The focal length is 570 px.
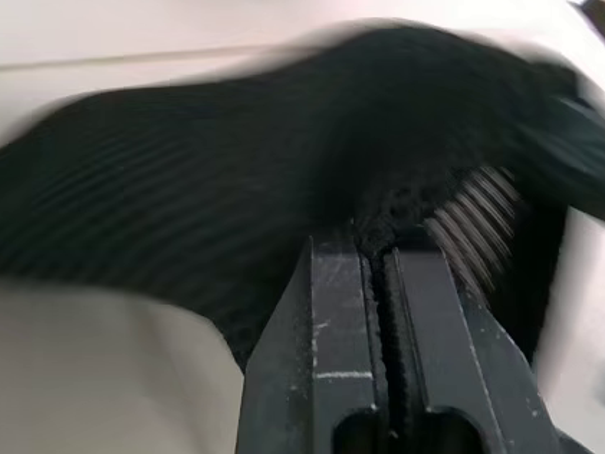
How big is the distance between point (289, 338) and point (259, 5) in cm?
22.8

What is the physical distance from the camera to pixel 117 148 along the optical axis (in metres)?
0.112

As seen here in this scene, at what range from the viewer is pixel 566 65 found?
0.368ft

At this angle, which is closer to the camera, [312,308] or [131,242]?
[312,308]

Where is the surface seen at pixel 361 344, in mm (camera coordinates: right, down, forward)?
(7, 13, 64)

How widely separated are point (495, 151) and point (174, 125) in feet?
0.206

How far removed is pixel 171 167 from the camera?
10.7cm

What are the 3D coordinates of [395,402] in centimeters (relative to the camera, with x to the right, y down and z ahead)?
(1.0, 1.9, 6.3)

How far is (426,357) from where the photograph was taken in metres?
0.063

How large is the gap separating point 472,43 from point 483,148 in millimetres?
25

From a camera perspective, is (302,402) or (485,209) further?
(485,209)

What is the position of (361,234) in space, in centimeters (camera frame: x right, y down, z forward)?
(0.9, 0.1, 8.5)

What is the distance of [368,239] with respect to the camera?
84 millimetres

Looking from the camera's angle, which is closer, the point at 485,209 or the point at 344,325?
the point at 344,325

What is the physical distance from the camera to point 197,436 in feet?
0.482

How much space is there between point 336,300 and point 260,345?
0.011 m

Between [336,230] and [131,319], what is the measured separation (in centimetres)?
8.8

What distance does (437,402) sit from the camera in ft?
0.192

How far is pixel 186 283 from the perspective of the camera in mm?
100

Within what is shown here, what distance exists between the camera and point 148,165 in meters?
0.108
